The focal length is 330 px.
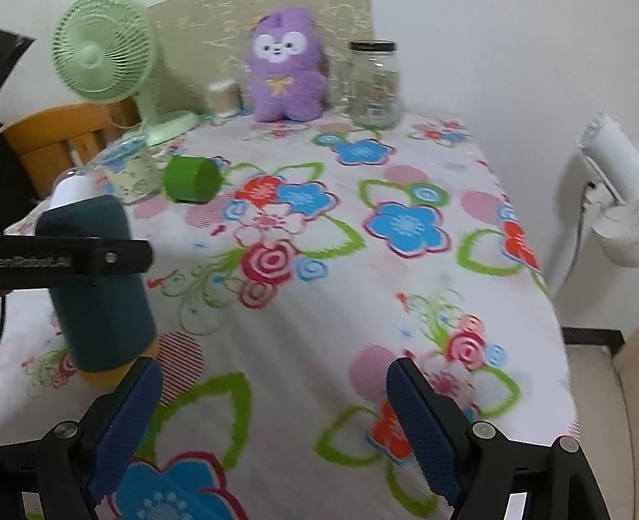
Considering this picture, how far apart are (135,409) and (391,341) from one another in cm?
16.5

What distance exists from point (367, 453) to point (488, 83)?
26.06 inches

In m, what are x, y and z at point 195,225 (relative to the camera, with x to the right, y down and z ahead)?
(-0.127, -0.036, 0.323)

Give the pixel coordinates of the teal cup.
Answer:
[98,283]

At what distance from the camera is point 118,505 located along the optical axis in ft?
0.404

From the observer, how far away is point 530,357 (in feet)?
0.623

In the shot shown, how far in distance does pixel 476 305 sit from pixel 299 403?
0.146m

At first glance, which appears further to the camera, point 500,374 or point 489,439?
point 500,374

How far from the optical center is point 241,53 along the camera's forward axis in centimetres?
57.0

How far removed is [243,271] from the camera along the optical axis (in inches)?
10.48

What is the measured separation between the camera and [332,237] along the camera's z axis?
293 mm

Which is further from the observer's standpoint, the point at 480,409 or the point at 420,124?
the point at 420,124

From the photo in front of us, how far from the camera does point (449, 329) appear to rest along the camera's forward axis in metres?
0.214

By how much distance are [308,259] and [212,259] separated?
8.5 centimetres

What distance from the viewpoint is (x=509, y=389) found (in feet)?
0.572

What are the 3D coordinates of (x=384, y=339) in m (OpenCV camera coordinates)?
(0.044, 0.051, 0.211)

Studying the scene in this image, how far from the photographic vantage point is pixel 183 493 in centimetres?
13.5

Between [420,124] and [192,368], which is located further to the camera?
[420,124]
